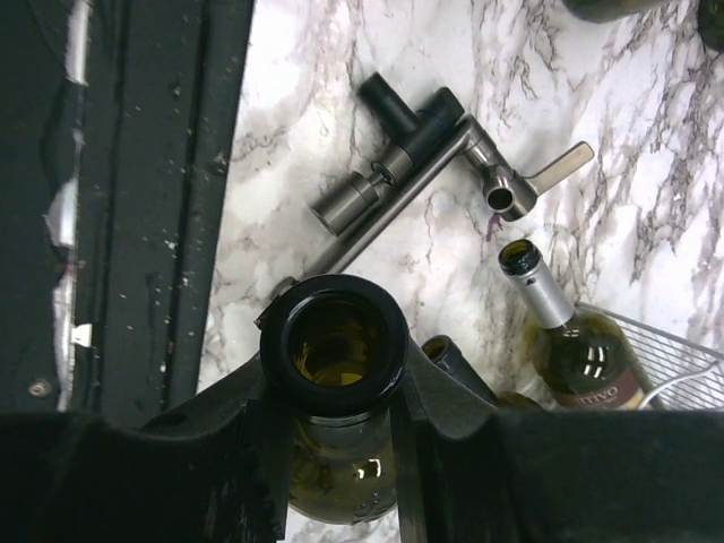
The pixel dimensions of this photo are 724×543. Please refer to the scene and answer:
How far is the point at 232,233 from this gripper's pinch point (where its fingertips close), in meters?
0.181

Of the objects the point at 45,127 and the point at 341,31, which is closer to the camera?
the point at 45,127

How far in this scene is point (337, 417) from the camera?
0.094 m

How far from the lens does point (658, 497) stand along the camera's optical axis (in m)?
0.030

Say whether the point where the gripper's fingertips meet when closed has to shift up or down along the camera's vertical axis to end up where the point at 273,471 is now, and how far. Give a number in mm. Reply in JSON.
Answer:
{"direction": "down", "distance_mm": 18}

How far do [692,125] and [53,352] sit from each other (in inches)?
21.49

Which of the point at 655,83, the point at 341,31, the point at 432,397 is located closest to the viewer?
the point at 432,397

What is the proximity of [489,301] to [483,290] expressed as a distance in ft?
0.041

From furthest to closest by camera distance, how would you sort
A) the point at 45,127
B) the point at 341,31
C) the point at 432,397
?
the point at 341,31 → the point at 45,127 → the point at 432,397

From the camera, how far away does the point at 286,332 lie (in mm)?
98

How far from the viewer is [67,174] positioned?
263 mm

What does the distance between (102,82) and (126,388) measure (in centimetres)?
19.8

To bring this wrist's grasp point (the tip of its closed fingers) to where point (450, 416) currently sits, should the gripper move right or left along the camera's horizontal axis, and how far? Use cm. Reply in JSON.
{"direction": "right", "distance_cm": 2.0}

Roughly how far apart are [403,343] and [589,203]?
0.350 m

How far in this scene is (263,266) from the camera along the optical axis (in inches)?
12.37

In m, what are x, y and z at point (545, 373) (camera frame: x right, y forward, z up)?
(0.143, 0.351, -0.079)

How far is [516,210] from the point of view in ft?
1.089

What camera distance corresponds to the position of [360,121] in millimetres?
309

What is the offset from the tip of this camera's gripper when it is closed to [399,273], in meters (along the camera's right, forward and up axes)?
(0.033, 0.198, 0.021)

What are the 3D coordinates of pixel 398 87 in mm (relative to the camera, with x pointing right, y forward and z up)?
(23, 311, 132)

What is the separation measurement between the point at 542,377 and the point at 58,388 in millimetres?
353

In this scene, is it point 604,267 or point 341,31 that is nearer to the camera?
point 341,31

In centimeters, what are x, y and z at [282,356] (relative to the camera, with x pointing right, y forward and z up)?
(-1.8, 9.7, -1.8)

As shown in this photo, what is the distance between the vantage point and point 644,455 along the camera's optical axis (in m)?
0.032

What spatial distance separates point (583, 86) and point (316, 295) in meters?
0.353

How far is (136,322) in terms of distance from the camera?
29.7 centimetres
